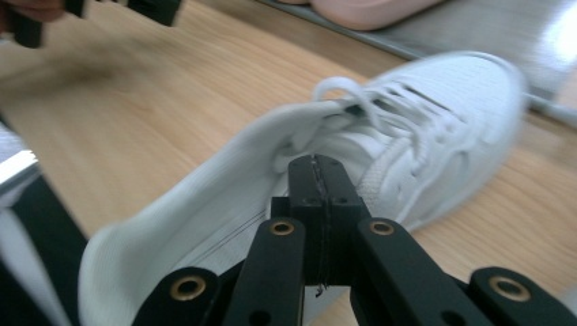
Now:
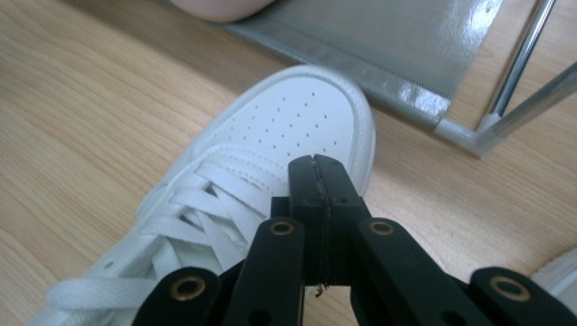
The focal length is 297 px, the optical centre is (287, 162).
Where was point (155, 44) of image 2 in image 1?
[300, 43]
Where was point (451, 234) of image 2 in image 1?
[573, 188]
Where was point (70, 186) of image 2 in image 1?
[232, 126]
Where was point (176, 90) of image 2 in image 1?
[318, 72]
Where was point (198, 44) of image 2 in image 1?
[333, 45]
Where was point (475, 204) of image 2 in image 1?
out of view
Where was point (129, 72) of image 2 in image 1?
[279, 58]
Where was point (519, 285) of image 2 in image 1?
on the gripper
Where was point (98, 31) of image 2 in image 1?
[254, 33]
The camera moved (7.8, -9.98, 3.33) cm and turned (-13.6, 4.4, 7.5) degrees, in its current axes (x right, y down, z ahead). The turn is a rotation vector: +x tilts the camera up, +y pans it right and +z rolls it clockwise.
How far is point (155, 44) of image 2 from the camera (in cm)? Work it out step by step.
Same point in image 1: (300, 43)
Lens distortion: small
Corrected for the turn = (300, 43) rotated by (13.6, -4.4, -7.5) degrees = (254, -49)
Shift in x = 254 - 155 = 99 px
Pixels from centre = 254 - 287 = -33 px
Depth = (focal length * move right - pixels from centre * move ahead) / shift = (297 * 7.8 - (-33) * 3.33) / 99 = (2316.6 - (-109.89)) / 99 = 2426.49 / 99 = 24.5 cm
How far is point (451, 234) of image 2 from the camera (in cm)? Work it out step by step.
Same point in image 1: (573, 188)
Lens distortion: small
Corrected for the turn = (573, 188) rotated by (13.6, -4.4, -7.5) degrees = (534, 83)
Shift in y = 83 - 234 = -151 px
Pixels from centre = 83 - 162 = -79 px
Depth = (focal length * move down - pixels from centre * move ahead) / shift = (297 * (-9.98) - (-79) * 3.33) / (-151) = (-2964.06 - (-263.07)) / (-151) = -2700.99 / (-151) = 17.9 cm
